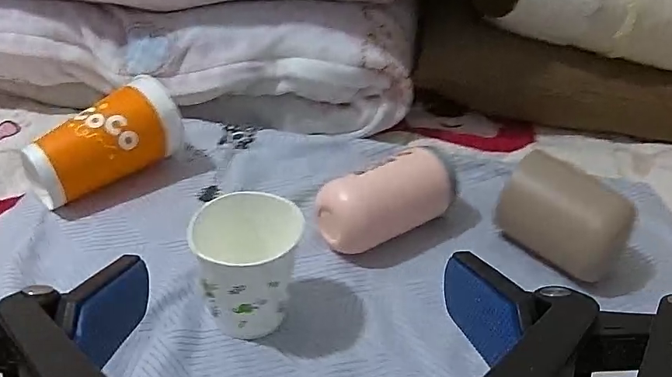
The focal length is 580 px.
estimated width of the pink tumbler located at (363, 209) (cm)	5.4
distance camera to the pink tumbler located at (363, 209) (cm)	41.1
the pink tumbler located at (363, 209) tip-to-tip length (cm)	11.4
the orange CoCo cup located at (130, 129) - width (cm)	6.6
